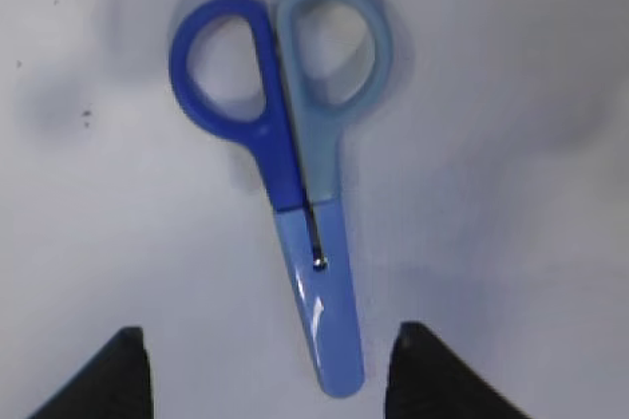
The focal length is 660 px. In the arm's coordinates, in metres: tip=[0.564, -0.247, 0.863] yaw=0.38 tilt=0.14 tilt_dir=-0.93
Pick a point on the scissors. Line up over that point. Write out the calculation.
Scissors: pixel (291, 166)
Going straight down, the gripper lands at: (254, 178)
Offset right in the picture ≈ 0.009 m
Offset up in the picture ≈ 0.007 m
Picture right, in the arm's axes = (cos(yaw), sin(yaw)) = (cos(0.38), sin(0.38)) = (0.929, 0.371)
Picture up, in the arm's axes = (-sin(yaw), cos(yaw)) = (-0.371, 0.929)
Move = offset right × picture right + offset up × picture up = 0.009 × (0.929, 0.371) + 0.007 × (-0.371, 0.929) = (0.006, 0.010) m
Target = tip + move = (0.564, -0.247) + (0.006, 0.010) = (0.570, -0.237) m
Length of the move = √(0.006² + 0.010²) = 0.012 m
Already lined up (within 0.02 m)? 0.012 < 0.02, so yes
